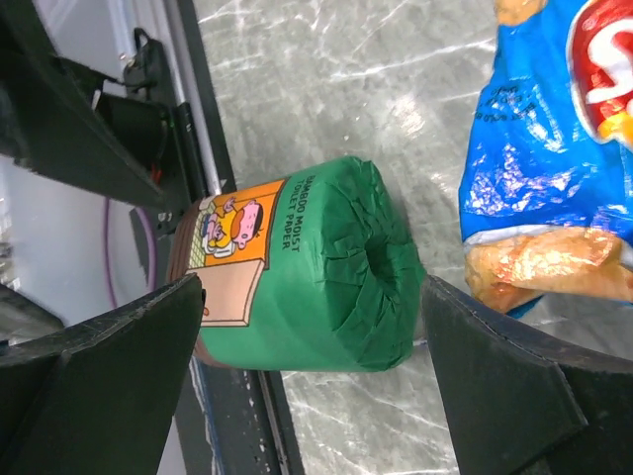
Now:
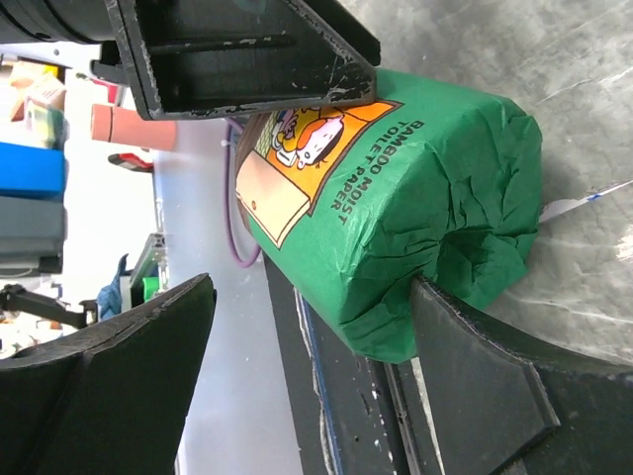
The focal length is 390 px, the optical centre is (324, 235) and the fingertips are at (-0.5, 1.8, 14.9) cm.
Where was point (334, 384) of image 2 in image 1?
[226, 435]
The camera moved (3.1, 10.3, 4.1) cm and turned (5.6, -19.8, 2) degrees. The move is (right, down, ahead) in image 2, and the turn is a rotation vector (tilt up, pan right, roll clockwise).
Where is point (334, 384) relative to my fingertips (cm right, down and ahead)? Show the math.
Same point in image 1: (226, 435)
Lens distortion: small
Without the rotation = (226, 435) rotated by (-5.6, 19.8, -2) degrees = (369, 482)
Shift in y = 482 - 384 = 98 px
Pixels from centre = 482 - 235 = 247 px
Depth = (focal length * move down - pixels from centre * move ahead) / shift = (390 * 10.3 - 247 * 4.1) / 98 = (4017 - 1012.7) / 98 = 3004.3 / 98 = 30.7 cm
Right of the camera = (x - centre x) * depth / focal length = (334 - 324) * 30.7 / 390 = 0.8 cm
Down from the camera = (y - centre y) * depth / focal length = (384 - 235) * 30.7 / 390 = 11.7 cm
From the fingertips = (right, down, depth) - fingertips = (0.8, 11.7, 30.7) - (-0.5, 1.8, 14.9) = (1.3, 9.9, 15.8) cm
Would the fingertips close on that exact spot? no
